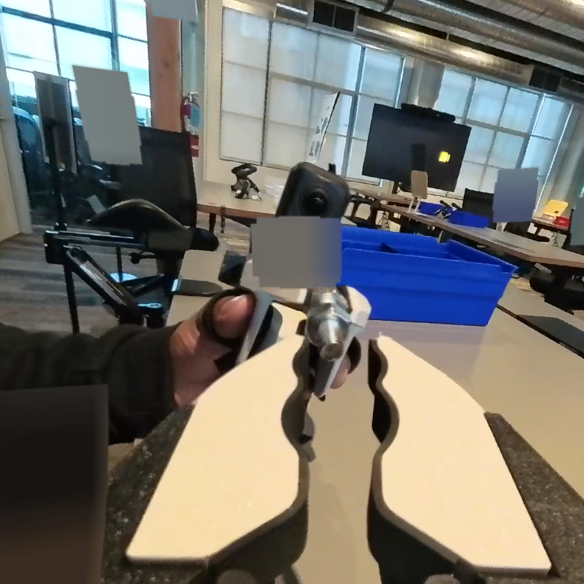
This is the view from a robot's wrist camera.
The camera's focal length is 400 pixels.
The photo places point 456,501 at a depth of 6.2 cm.
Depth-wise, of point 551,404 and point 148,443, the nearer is point 148,443.
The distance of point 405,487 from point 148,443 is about 5.2 cm.
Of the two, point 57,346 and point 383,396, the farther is point 57,346.
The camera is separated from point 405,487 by 6.6 cm.
